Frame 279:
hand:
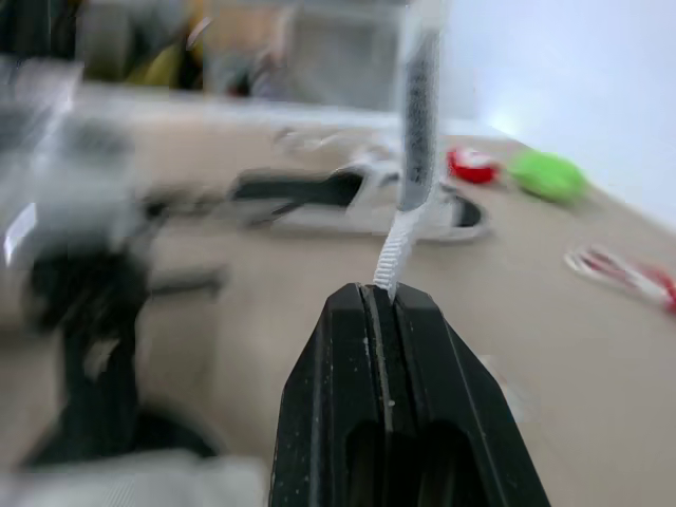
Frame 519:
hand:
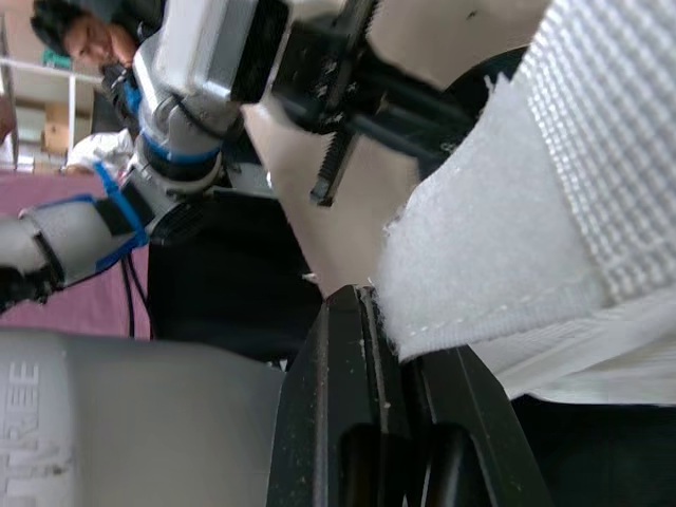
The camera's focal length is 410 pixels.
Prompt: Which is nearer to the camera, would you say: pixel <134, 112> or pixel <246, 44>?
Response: pixel <246, 44>

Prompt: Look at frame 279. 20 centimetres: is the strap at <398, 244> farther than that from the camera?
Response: no

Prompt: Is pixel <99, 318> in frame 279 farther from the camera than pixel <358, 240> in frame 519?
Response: no

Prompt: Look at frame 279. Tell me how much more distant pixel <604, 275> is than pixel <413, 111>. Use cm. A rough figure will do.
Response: roughly 35 centimetres

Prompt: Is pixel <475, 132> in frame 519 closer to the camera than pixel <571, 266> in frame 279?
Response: yes

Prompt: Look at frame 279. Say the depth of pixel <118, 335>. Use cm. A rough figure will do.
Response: roughly 19 centimetres

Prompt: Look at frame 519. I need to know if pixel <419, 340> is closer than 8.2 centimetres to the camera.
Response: yes

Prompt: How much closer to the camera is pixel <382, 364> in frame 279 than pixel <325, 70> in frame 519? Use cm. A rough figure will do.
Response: 10 centimetres

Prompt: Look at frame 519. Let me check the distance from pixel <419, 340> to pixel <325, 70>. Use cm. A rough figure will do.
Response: roughly 14 centimetres

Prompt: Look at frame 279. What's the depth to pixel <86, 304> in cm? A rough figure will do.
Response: roughly 18 centimetres

